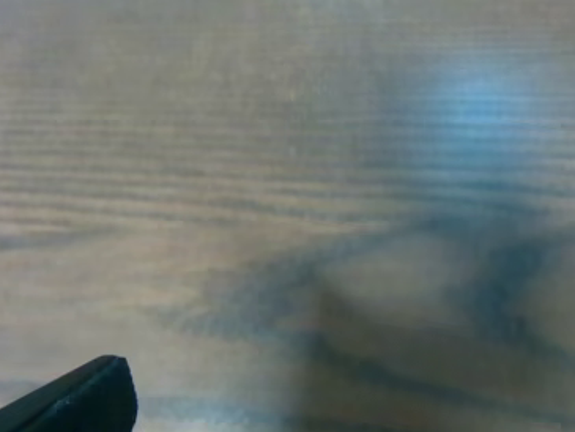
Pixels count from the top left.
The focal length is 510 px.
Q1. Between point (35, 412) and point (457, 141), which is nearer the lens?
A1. point (35, 412)

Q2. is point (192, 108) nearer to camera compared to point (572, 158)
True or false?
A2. false

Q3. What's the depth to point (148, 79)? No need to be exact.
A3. about 27cm

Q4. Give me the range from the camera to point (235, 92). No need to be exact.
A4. about 26cm

